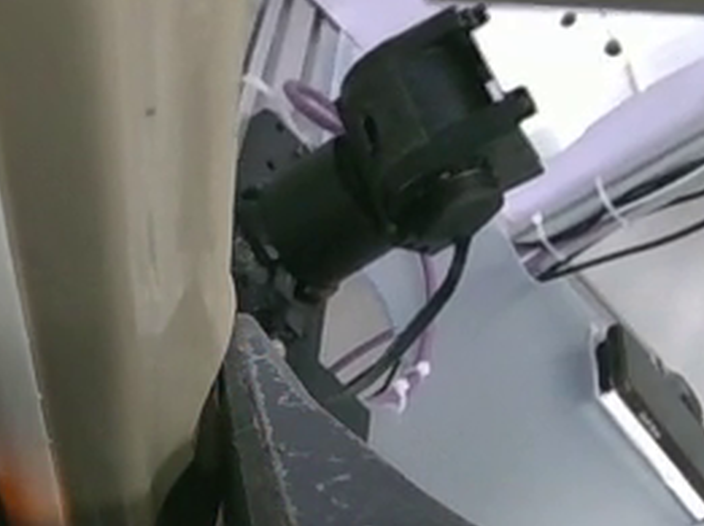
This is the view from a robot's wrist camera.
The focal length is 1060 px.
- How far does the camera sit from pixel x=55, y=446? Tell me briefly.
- 0.081 m, roughly.
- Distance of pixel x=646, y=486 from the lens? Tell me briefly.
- Approximately 0.822 m.
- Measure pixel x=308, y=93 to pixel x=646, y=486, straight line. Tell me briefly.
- It's about 0.394 m.
